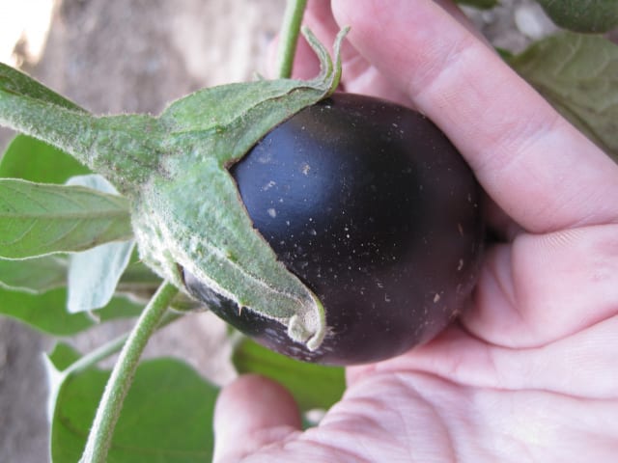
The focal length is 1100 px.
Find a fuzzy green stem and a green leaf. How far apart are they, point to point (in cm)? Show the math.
Fuzzy green stem: pixel (109, 348), depth: about 30.7 cm
Green leaf: pixel (96, 262), depth: about 28.7 cm
Gap across the image: about 2.4 cm
Depth gap = 30.7 - 28.7 = 2.0 cm
Distance = sqrt(gap across the image^2 + depth gap^2) = sqrt(2.4^2 + 2.0^2) = 3.1 cm
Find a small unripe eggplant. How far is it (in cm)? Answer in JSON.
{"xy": [360, 227], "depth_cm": 23.3}
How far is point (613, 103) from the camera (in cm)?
28.6
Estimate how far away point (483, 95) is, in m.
0.263
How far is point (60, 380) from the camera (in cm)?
29.9
